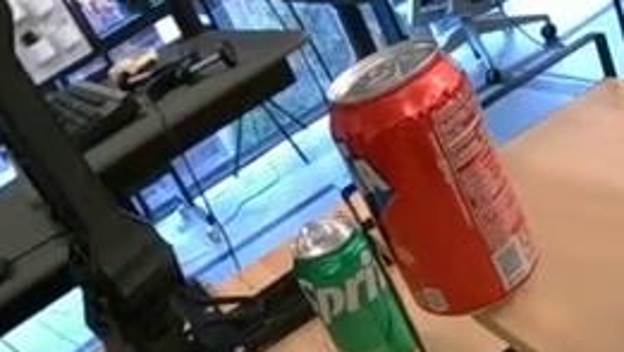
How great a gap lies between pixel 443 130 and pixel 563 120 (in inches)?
7.95

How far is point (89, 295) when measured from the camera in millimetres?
657

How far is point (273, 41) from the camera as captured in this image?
3.935 ft

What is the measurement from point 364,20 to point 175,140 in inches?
67.14

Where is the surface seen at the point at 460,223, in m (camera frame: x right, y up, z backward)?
(0.065, -0.022, -0.346)

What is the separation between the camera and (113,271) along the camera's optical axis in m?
0.633

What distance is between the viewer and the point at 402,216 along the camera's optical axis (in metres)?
0.349

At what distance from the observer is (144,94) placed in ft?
3.944

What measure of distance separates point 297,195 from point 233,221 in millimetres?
304

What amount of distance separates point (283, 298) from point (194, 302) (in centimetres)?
8.8

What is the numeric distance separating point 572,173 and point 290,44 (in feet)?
2.516

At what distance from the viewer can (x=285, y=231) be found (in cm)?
293.7

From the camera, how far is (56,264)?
3.370 ft

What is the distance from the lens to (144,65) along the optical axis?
1.329 meters

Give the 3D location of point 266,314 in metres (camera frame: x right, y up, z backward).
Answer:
(-0.045, -0.136, -0.749)

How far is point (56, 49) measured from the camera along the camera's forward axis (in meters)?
3.065

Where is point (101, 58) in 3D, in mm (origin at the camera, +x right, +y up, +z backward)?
(-832, 455, -3116)

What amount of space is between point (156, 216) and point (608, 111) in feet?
10.747
